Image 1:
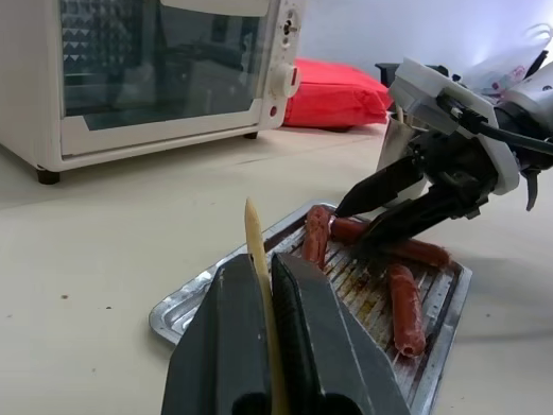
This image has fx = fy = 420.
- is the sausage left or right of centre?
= right
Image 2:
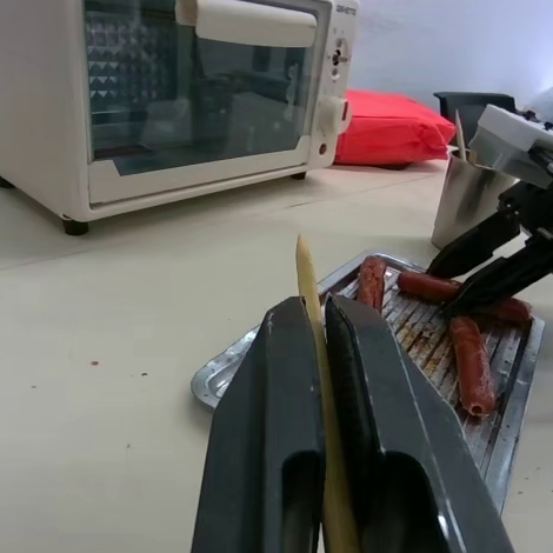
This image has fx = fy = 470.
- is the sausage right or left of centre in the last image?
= right
